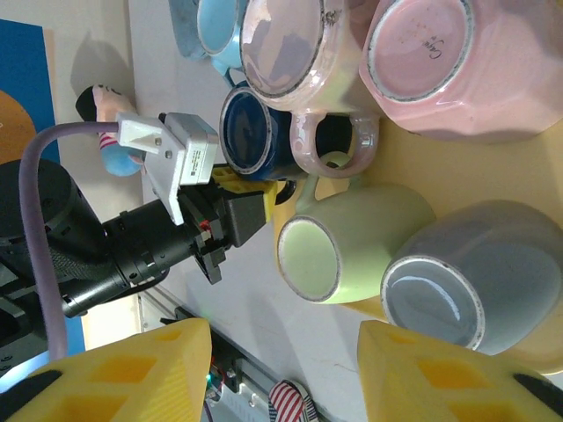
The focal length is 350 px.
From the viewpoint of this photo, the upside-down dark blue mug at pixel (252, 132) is 27.8 cm away.
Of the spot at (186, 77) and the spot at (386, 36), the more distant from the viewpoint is the spot at (186, 77).
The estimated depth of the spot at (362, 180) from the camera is 30.1 cm.
